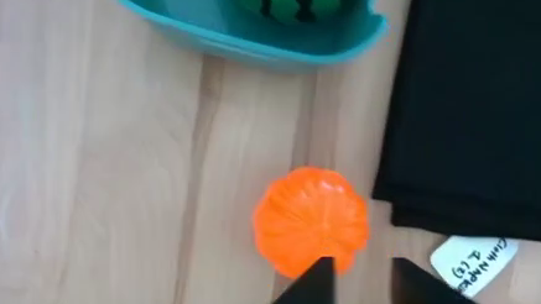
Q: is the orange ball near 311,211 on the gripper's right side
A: no
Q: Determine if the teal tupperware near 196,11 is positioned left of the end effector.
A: yes
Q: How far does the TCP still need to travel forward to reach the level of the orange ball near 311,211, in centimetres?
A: approximately 6.2 centimetres
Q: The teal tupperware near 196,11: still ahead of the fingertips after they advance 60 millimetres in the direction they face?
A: yes
